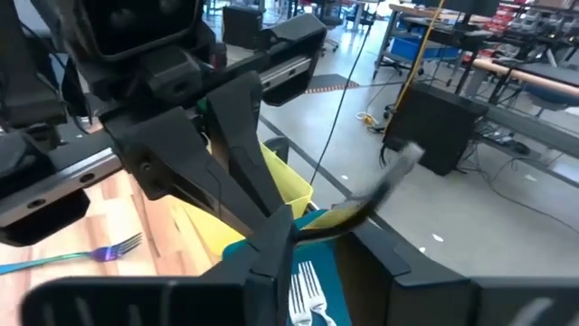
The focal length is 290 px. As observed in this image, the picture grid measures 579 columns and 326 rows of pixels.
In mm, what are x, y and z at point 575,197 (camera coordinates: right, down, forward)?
(2221, 247, 2241)

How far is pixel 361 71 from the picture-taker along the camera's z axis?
4210 millimetres

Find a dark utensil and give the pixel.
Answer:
(371, 201)

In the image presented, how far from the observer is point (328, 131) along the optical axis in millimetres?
2661

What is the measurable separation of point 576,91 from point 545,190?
818 mm

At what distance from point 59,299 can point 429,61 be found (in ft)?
13.607

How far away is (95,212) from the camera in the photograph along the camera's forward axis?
1.541ft

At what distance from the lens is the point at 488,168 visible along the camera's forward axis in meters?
2.434

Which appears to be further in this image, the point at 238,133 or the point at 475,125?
the point at 475,125

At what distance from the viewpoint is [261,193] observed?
13.4cm

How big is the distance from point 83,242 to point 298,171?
5.602 ft

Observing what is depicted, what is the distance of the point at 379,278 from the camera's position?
0.227 ft

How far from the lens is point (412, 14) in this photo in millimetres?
2864

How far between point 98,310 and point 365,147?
2.564 meters

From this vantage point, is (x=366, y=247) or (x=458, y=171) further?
(x=458, y=171)

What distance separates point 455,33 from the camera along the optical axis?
231.6 centimetres

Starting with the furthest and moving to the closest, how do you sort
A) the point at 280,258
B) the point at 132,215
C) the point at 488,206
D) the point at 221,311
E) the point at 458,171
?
the point at 458,171
the point at 488,206
the point at 132,215
the point at 280,258
the point at 221,311

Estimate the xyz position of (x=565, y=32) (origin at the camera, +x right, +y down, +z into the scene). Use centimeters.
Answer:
(215.5, -103.2, 225.9)
